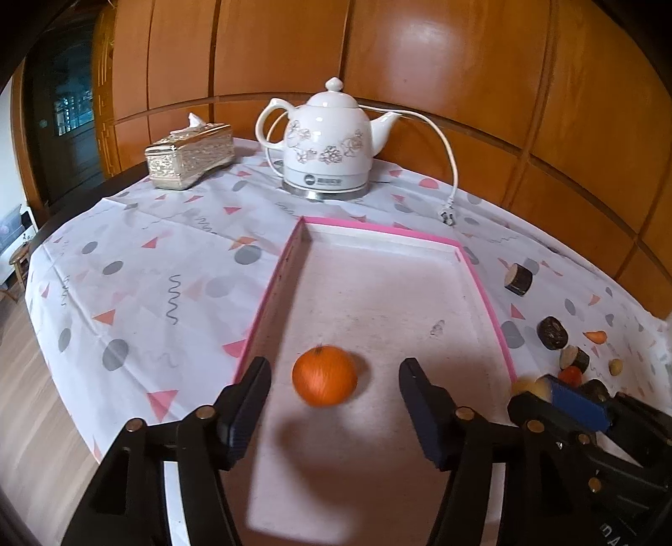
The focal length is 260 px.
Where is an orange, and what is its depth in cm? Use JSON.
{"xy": [324, 381], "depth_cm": 13.7}
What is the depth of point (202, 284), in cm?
23.0
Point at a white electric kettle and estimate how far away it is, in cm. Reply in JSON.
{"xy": [328, 155], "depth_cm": 33.5}
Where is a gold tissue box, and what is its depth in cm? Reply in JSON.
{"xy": [189, 157], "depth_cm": 37.7}
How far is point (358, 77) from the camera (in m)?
0.378
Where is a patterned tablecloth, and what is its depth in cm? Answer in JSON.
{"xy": [147, 273], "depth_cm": 23.2}
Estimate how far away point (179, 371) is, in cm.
15.9
